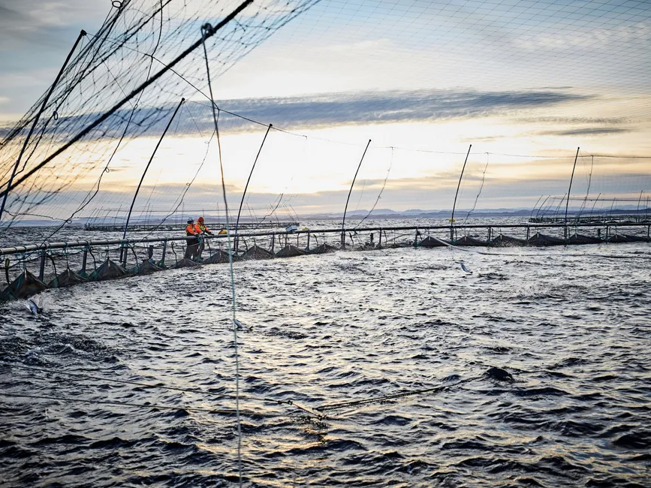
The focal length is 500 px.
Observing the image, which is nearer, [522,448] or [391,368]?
[522,448]

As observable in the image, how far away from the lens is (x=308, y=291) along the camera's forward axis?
44.8ft

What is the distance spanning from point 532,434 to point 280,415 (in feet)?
7.67

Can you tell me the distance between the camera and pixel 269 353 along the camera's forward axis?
7310 millimetres

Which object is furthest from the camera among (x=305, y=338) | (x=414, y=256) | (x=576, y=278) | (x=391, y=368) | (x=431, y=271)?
(x=414, y=256)

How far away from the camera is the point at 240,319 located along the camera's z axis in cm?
1000

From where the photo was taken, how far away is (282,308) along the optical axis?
1108 cm

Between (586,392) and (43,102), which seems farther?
(43,102)

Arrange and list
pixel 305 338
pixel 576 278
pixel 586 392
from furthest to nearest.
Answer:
pixel 576 278
pixel 305 338
pixel 586 392

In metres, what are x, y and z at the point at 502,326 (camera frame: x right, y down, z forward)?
(3.14, 1.46, 8.80)

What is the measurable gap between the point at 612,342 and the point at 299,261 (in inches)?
652

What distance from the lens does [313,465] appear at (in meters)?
3.96

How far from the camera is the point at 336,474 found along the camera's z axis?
3811mm

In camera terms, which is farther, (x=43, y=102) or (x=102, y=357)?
(x=43, y=102)

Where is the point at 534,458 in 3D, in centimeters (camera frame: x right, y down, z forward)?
(166, 171, 395)

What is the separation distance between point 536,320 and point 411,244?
74.3ft

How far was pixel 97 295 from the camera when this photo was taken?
42.2 feet

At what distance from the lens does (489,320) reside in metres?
9.35

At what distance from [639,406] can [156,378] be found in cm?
534

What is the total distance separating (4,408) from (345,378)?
359 centimetres

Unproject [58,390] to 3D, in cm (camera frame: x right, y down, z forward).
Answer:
(-298, 164, 570)

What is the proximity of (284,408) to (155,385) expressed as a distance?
1.74 metres

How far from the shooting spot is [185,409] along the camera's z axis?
5127mm
